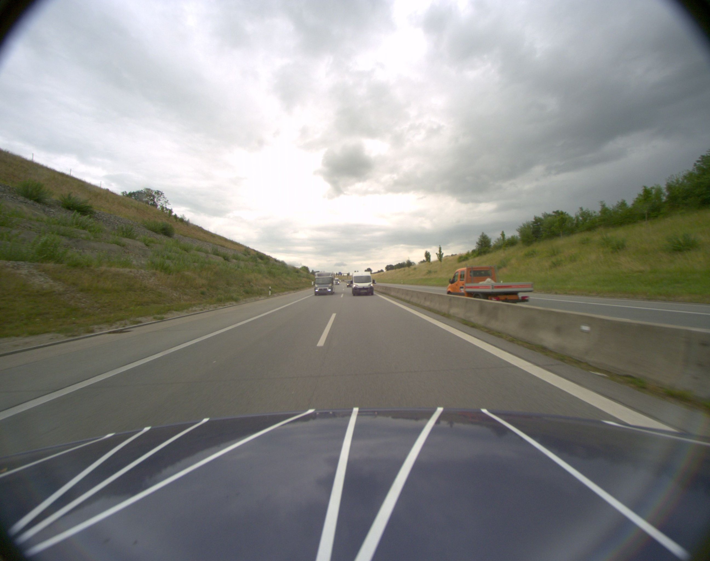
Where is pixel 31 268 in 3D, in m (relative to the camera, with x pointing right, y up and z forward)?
(-14.92, 0.67, 11.45)

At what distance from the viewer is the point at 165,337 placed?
27.8 feet

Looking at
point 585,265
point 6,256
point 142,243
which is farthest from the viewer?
point 142,243

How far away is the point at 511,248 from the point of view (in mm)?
50835

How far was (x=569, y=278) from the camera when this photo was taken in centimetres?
2388

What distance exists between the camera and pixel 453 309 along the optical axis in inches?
388

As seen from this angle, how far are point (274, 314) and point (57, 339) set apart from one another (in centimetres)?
741

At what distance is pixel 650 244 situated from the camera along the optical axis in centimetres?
2211

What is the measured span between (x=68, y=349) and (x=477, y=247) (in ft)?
221

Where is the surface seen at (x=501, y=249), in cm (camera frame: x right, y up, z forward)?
(3196, 739, 5483)

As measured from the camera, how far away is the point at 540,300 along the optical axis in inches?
354

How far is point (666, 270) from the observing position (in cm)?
1726

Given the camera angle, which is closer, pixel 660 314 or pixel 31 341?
pixel 31 341

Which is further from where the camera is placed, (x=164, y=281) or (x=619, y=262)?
(x=619, y=262)

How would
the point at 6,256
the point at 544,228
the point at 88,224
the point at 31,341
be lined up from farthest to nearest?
the point at 544,228
the point at 88,224
the point at 6,256
the point at 31,341

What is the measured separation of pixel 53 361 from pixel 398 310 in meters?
11.6

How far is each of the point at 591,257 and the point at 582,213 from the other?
630 inches

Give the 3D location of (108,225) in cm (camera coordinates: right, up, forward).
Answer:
(-2796, 647, 2816)

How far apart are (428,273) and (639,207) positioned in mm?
46038

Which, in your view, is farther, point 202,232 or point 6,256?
point 202,232

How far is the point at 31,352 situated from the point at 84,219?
75.0ft

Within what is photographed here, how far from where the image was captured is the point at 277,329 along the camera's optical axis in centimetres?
902

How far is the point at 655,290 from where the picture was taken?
52.5 ft
